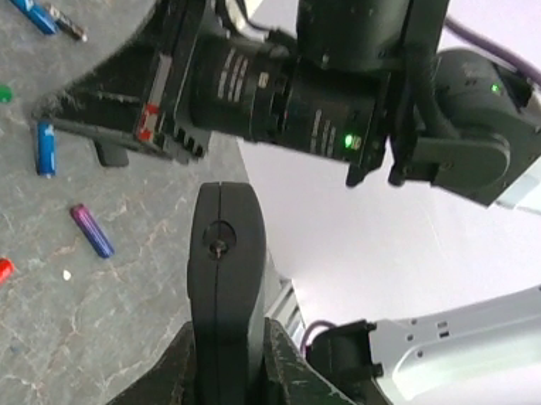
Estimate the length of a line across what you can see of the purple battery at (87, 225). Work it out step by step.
Real size ~ 4.2 cm
Edges: (75, 207), (109, 255)
Size in pixels = sqrt((109 - 75)**2 + (255 - 207)**2) = 59 px
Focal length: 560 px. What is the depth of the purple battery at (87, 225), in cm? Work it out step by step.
Depth = focal length * real size / size in pixels = 560 * 4.2 / 59 = 39.9 cm
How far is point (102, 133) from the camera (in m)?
0.336
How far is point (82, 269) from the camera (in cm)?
37.5
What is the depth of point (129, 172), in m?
0.469
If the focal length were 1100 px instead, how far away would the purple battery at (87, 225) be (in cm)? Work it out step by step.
Depth = focal length * real size / size in pixels = 1100 * 4.2 / 59 = 78.3 cm
